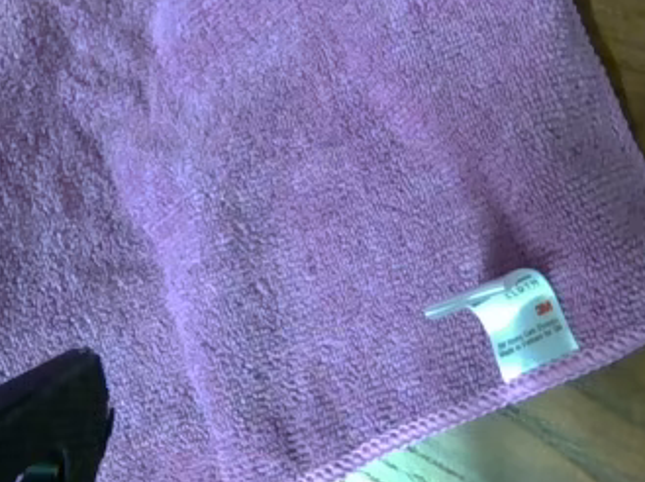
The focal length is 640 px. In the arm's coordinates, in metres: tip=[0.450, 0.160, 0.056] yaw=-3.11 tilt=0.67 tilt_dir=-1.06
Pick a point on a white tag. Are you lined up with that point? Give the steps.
White tag: at (514, 304)
Where the gripper would land if lowered vertically: (492, 359)
Error right in the image ≈ 0.006 m
Error up in the image ≈ 0.013 m
Image right, in the arm's axes = (cos(yaw), sin(yaw)) = (cos(-3.11), sin(-3.11)) = (-1.000, -0.032)
Image up, in the arm's axes = (-sin(yaw), cos(yaw)) = (0.032, -1.000)
Move = error right · image right + error up · image up = 0.006 · (-1.000, -0.032) + 0.013 · (0.032, -1.000) = (-0.006, -0.013) m
Goal = tip + move = (0.450, 0.160) + (-0.006, -0.013) = (0.444, 0.147) m
Distance to move = √((-0.006)² + (-0.013)²) = 0.014 m
Lined up (within 0.02 m)? 0.014 < 0.02, so yes
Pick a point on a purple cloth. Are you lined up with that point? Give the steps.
Purple cloth: at (261, 128)
Where the gripper would land if lowered vertically: (492, 359)
Error right in the image ≈ -0.066 m
Error up in the image ≈ 0.062 m
Image right, in the arm's axes = (cos(yaw), sin(yaw)) = (cos(-3.11), sin(-3.11)) = (-1.000, -0.032)
Image up, in the arm's axes = (-sin(yaw), cos(yaw)) = (0.032, -1.000)
Move = error right · image right + error up · image up = -0.066 · (-1.000, -0.032) + 0.062 · (0.032, -1.000) = (0.068, -0.060) m
Goal = tip + move = (0.450, 0.160) + (0.068, -0.060) = (0.518, 0.100) m
Distance to move = √(0.068² + (-0.060)²) = 0.091 m
Lined up (within 0.02 m)? 0.091 ≥ 0.02, so no
